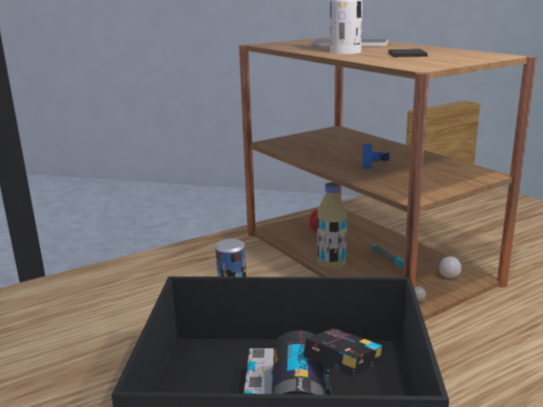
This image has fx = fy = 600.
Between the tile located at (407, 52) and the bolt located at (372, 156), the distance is 20.6cm.
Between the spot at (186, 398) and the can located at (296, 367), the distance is 15.9cm.
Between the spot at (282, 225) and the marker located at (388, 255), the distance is 30.3cm.
